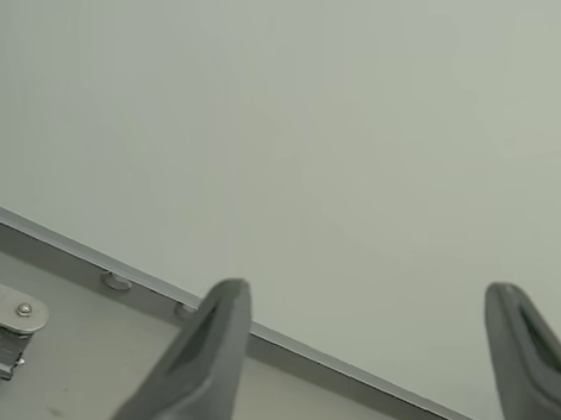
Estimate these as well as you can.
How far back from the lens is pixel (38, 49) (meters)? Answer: Pixel (38, 49) sits about 0.598 meters away.
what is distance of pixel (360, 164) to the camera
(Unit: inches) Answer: Approximately 25.0 inches.
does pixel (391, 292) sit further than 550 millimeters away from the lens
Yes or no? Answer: yes
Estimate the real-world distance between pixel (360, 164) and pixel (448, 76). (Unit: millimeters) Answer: Around 129 millimeters, point to point.
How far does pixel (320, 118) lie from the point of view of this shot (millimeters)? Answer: I'd say 612 millimeters.
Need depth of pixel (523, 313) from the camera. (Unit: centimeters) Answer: 8.9 centimeters from the camera.
